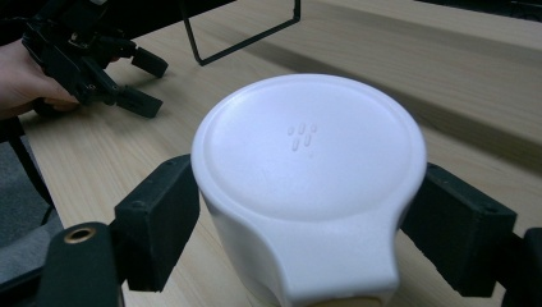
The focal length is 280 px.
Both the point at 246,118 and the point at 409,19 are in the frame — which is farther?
the point at 409,19

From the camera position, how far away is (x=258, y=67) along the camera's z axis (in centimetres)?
35.9

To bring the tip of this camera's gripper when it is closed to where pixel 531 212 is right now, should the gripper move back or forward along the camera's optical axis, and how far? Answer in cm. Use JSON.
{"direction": "forward", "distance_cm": 7.2}

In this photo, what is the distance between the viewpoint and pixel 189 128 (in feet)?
0.932

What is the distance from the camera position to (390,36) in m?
0.394

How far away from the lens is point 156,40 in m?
0.449

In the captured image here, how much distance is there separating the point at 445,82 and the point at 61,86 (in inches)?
15.37

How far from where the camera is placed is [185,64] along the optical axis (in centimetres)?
38.3

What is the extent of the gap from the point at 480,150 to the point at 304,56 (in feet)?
0.748

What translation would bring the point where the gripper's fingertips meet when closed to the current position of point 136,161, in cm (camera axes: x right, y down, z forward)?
(-13.4, 0.1, 14.5)

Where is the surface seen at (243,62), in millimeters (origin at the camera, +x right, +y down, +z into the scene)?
(-36, -122, 372)

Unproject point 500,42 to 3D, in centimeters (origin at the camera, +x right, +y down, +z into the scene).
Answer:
(29.6, -14.2, 35.6)

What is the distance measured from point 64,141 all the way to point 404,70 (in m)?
0.382

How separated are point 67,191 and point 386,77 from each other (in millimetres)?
341

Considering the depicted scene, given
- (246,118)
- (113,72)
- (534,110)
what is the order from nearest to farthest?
(246,118)
(534,110)
(113,72)

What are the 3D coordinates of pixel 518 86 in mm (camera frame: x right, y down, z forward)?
(256, -69, 286)

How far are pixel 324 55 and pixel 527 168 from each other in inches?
9.63

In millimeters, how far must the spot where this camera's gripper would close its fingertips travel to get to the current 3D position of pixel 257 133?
35

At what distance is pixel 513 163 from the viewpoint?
0.215 m

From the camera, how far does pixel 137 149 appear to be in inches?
10.59

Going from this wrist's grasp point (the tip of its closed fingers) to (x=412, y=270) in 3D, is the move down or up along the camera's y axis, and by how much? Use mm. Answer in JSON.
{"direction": "down", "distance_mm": 67}

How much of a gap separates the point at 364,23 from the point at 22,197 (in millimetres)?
1323

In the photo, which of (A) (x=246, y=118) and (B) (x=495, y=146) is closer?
(A) (x=246, y=118)

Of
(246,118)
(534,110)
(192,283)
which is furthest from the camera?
(534,110)

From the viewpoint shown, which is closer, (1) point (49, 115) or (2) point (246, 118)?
(2) point (246, 118)

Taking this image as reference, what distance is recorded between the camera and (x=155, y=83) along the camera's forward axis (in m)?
0.351

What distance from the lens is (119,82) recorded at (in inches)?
14.19
